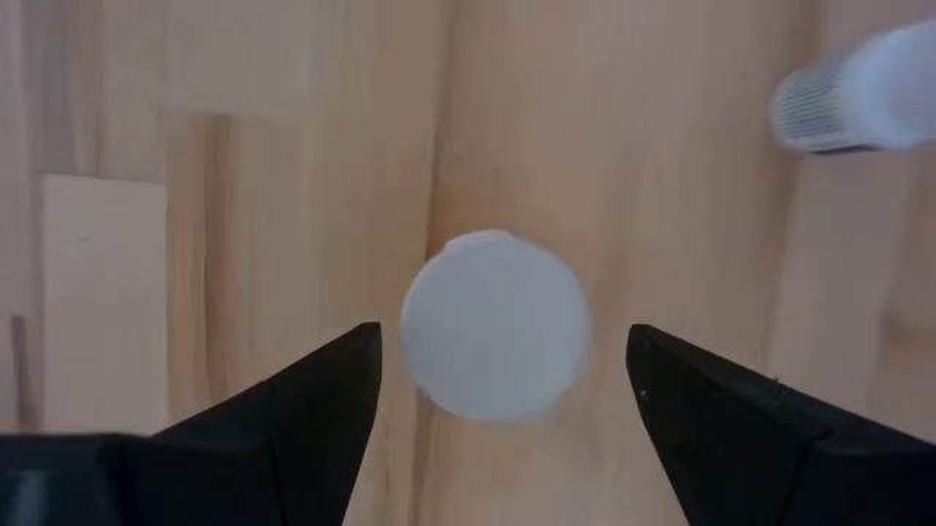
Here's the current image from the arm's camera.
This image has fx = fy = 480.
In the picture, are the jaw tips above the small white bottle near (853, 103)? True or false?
False

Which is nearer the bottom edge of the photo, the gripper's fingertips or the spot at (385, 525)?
The spot at (385, 525)

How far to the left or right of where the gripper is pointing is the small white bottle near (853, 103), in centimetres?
Right by 10.5 cm

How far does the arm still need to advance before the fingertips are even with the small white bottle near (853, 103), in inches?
Around 2.1 in

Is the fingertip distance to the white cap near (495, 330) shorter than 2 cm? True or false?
True

